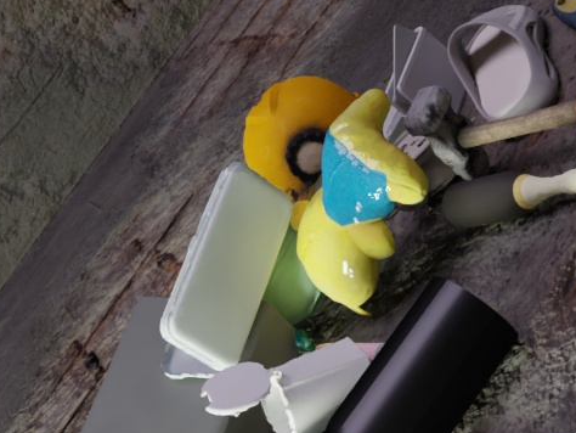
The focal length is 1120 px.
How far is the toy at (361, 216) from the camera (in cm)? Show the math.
Edge pixels: (388, 98), (302, 262)
Actual size across the line of sight ≈ 18.7 cm
Size in the image = √((388 − 302)² + (262 − 98)²) = 185 px
Depth = focal length × actual size / size in the image = 1120 × 18.7 / 185 = 113.2 cm
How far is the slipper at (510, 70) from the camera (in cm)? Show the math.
Edge pixels: (491, 9), (521, 115)
Actual size across the line of sight ≈ 12.1 cm
Size in the image = √((521 − 491)² + (115 − 9)²) = 110 px
Depth = focal length × actual size / size in the image = 1120 × 12.1 / 110 = 123.2 cm
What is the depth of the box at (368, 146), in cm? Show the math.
Edge pixels: (336, 118), (420, 201)
Actual size across the line of sight ≈ 14.5 cm
Size in the image = √((420 − 336)² + (201 − 118)²) = 118 px
Depth = focal length × actual size / size in the image = 1120 × 14.5 / 118 = 137.6 cm
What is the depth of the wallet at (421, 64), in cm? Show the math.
Edge pixels: (401, 25), (401, 111)
Actual size across the line of sight ≈ 10.1 cm
Size in the image = 111 − 25 = 86 px
Depth = focal length × actual size / size in the image = 1120 × 10.1 / 86 = 131.5 cm
